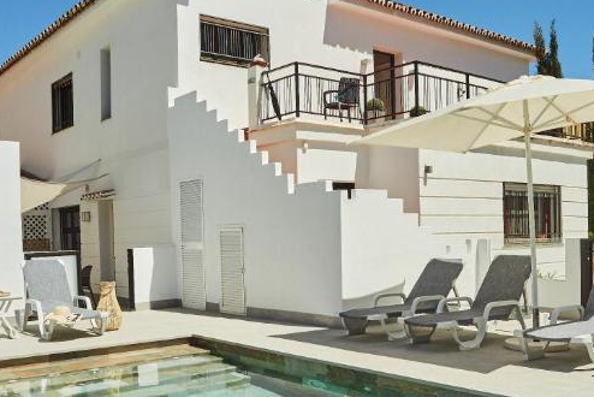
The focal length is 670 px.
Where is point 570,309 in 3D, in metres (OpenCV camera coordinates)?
(3.57, 1.45, 8.58)

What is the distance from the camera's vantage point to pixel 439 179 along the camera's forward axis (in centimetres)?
1512

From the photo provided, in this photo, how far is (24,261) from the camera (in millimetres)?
12142

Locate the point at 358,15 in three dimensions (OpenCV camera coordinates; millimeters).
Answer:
(1709, -4962, 19015)

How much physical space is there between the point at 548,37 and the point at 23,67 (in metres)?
19.0

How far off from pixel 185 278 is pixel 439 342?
24.0 feet

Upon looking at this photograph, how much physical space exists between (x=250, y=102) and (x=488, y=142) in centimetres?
696

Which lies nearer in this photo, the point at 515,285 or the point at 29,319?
the point at 515,285

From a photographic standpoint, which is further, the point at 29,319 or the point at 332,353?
the point at 29,319

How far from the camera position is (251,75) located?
15653 mm

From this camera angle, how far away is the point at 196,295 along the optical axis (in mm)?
14673

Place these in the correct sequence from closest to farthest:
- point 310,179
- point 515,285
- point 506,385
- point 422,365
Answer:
1. point 506,385
2. point 422,365
3. point 515,285
4. point 310,179

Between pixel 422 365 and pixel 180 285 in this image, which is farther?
pixel 180 285

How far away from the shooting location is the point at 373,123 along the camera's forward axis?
15738 mm

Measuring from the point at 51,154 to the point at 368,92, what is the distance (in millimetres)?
10521

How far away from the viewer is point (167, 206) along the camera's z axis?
15.8 meters

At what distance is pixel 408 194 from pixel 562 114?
6.17 meters

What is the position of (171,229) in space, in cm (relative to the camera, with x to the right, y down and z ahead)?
(-290, 73, 1566)

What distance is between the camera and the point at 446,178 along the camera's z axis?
15251 mm

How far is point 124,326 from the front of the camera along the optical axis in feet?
39.2

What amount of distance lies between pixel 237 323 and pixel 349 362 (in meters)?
4.47

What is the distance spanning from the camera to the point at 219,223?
14.0m

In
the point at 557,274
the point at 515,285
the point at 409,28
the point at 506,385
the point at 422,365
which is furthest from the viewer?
the point at 409,28
